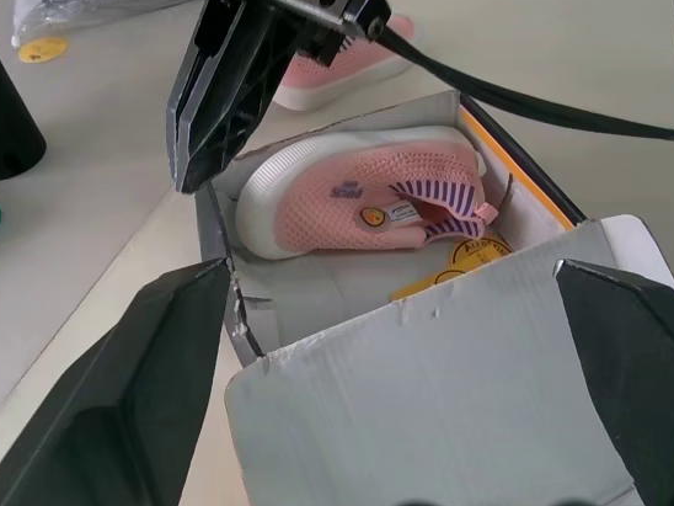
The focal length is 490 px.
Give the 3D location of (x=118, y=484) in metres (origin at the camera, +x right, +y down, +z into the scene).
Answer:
(-0.029, 0.031, 0.064)

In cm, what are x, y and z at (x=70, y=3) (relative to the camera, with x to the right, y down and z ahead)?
(-26.2, -24.6, 47.9)

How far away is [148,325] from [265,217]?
21.5cm

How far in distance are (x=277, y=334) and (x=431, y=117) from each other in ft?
0.539

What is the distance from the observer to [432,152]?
284 mm

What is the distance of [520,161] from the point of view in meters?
0.260

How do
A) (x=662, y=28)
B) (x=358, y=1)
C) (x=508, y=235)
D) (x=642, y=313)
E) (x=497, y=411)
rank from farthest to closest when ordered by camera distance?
(x=662, y=28), (x=508, y=235), (x=497, y=411), (x=358, y=1), (x=642, y=313)

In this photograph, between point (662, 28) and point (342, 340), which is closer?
point (342, 340)

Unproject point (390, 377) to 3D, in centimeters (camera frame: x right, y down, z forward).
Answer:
(2.2, 5.2, 20.0)

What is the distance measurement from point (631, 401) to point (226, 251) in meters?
0.193

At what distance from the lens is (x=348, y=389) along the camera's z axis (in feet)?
0.664

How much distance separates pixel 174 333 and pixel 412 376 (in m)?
0.143

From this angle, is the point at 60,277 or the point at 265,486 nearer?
the point at 265,486

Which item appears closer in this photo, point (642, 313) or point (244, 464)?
point (642, 313)

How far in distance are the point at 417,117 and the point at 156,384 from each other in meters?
0.269

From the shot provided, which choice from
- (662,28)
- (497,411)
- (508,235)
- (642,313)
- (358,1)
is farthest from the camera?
(662,28)

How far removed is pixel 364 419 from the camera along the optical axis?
19.8 centimetres

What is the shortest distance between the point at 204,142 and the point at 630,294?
0.157 metres

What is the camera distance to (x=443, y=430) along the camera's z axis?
0.192m

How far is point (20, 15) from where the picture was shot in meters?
0.474

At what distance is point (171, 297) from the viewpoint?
7.7 centimetres

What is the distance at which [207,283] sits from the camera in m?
0.089

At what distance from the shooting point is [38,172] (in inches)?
14.83
